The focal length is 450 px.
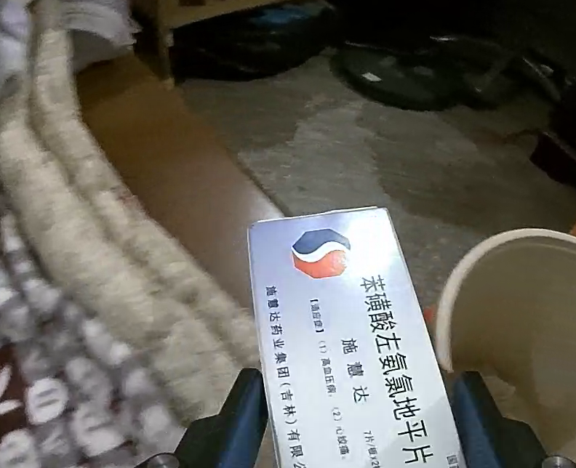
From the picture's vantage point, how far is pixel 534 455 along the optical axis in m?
0.07

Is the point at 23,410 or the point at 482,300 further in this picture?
the point at 482,300

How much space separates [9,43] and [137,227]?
14.6cm

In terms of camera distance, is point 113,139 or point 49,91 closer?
point 49,91

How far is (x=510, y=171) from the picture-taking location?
95.1cm

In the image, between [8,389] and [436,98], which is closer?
[8,389]

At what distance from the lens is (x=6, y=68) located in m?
0.21

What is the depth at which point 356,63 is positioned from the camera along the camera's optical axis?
1.11 m

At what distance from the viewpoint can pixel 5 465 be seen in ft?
0.54

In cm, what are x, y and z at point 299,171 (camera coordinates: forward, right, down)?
(90.8, 2.1, -12.8)

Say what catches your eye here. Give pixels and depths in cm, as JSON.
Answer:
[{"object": "fluffy beige blanket", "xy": [89, 206], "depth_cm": 20.7}, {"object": "white medicine box", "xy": [366, 395], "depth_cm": 10.2}]

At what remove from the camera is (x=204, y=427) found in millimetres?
92

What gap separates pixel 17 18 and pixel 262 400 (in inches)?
10.71

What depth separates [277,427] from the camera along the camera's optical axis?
0.327 ft

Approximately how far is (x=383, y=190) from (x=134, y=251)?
2.430 ft

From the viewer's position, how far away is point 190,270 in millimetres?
203

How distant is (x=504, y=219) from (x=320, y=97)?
524mm

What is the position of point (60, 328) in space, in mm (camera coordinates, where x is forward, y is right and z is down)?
(194, -112, 42)
